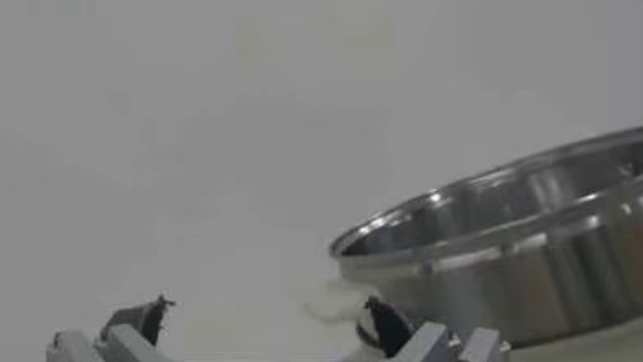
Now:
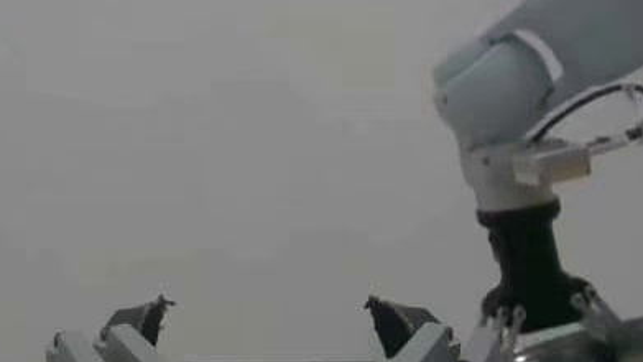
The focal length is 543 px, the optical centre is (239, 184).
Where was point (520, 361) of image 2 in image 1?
[432, 200]
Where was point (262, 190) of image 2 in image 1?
[185, 49]
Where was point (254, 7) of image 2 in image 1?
out of view
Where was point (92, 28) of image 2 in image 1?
out of view
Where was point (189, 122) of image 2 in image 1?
out of view
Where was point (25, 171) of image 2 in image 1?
out of view
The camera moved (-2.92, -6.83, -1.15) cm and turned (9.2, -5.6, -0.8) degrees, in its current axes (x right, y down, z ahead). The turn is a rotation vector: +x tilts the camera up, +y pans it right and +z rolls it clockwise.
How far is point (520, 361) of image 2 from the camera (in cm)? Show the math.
Match in image 1: (432, 200)
Lens distortion: small
Corrected for the turn = (432, 200) rotated by (-9.2, 5.6, 0.8) degrees = (498, 294)
Parallax in y = 294 − 361 = -67 px
Pixels from centre = 294 − 184 = 110 px
Depth = (focal length × move down − pixels from centre × move ahead) / parallax = (543 × (-6.83) − 110 × (-1.15)) / (-67) = (-3708.69 − (-126.5)) / (-67) = -3582.19 / (-67) = 53.5 cm
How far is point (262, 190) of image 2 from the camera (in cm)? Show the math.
Match in image 1: (185, 49)
Lens distortion: small
Corrected for the turn = (185, 49) rotated by (-9.2, 5.6, 0.8) degrees = (240, 139)
Parallax in y = 139 − 190 = -51 px
Pixels from centre = 139 − 184 = -45 px
Depth = (focal length × move down − pixels from centre × move ahead) / parallax = (543 × (-6.83) − (-45) × (-1.15)) / (-51) = (-3708.69 − 51.75) / (-51) = -3760.44 / (-51) = 73.7 cm
